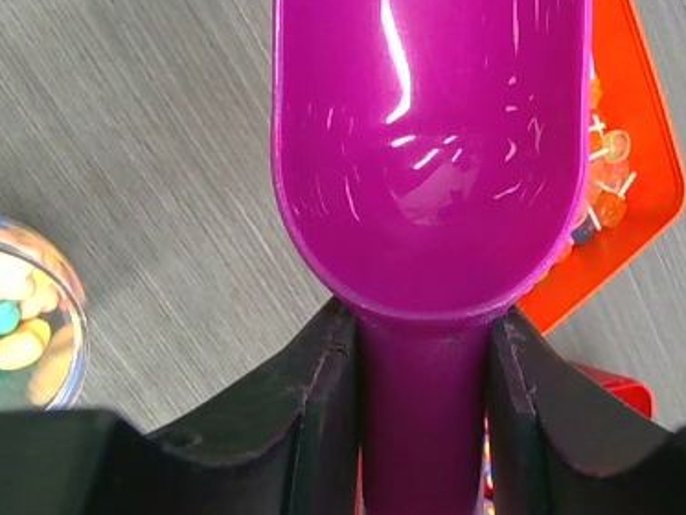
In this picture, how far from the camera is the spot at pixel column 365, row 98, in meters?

I'd estimate 0.134 meters.

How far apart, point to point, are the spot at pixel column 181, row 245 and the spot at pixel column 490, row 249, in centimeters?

That's roughly 24.4 centimeters.

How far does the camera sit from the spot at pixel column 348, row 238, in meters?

Roughly 0.131 meters from the viewpoint.

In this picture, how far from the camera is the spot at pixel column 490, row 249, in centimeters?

Roughly 12.6 centimeters.

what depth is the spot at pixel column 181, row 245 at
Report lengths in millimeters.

Roughly 348 millimeters.

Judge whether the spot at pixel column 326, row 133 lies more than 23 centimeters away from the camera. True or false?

False.

